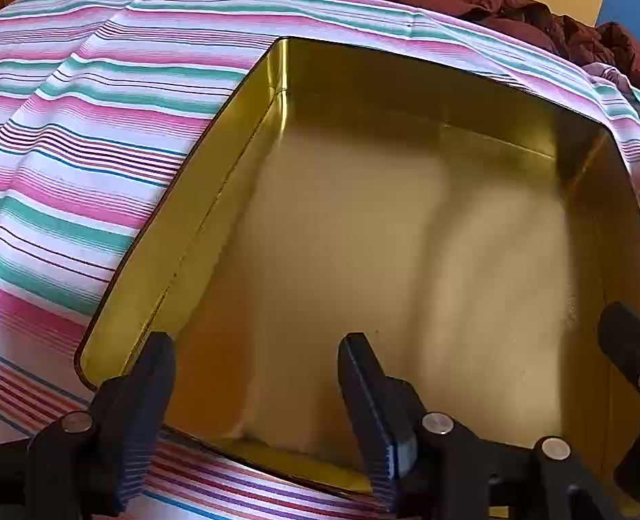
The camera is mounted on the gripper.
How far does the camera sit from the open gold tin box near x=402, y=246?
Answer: About 24.7 centimeters from the camera.
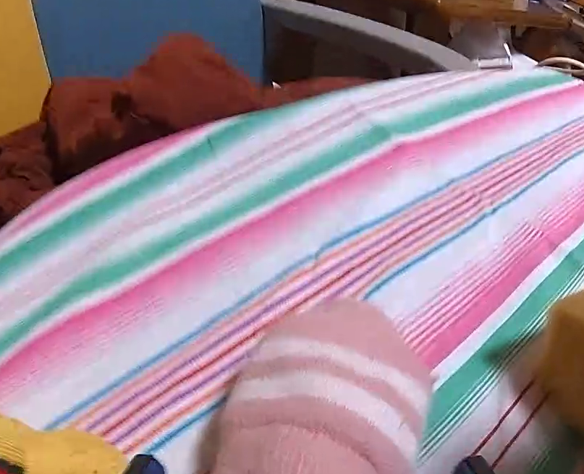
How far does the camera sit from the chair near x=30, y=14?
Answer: About 52.1 centimeters from the camera.
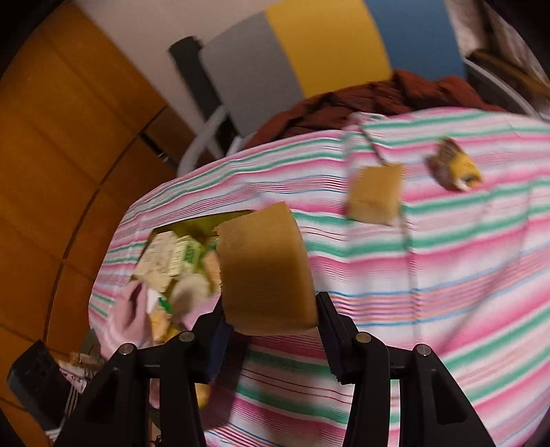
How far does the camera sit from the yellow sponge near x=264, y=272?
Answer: About 10.4 centimeters from the camera.
